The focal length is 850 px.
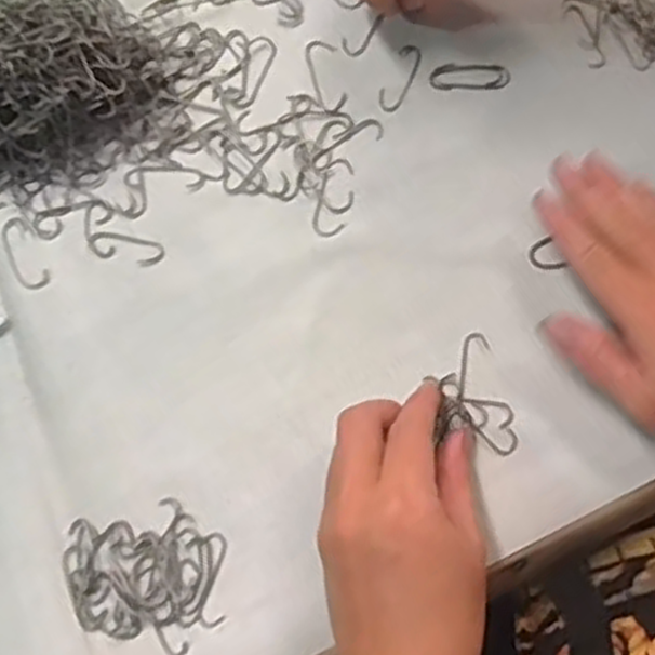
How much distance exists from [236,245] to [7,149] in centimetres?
13.2

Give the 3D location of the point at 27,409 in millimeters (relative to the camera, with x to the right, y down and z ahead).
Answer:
(-146, 38, 463)

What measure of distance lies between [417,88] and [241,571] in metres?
0.26

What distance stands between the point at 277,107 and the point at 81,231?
122mm

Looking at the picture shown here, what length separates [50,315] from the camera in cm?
46.9

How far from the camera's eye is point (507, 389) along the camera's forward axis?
0.41m

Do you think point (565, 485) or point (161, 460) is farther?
point (161, 460)

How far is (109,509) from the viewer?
1.456ft

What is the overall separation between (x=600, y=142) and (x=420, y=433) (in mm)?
186

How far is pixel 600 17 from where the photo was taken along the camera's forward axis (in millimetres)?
442

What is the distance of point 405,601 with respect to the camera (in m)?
0.34

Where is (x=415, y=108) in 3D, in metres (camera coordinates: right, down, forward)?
(0.048, -0.120, 0.454)

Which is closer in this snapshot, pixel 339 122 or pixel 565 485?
pixel 565 485

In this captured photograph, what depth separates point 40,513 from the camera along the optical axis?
0.45 metres

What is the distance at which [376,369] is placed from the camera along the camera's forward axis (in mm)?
438

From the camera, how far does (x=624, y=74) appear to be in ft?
1.43

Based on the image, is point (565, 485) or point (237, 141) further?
point (237, 141)

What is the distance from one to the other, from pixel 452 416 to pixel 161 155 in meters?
0.21

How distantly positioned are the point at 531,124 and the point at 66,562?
31.5 centimetres

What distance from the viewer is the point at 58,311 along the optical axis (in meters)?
0.47

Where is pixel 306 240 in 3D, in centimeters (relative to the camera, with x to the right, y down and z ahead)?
(-1.0, -4.6, 45.3)
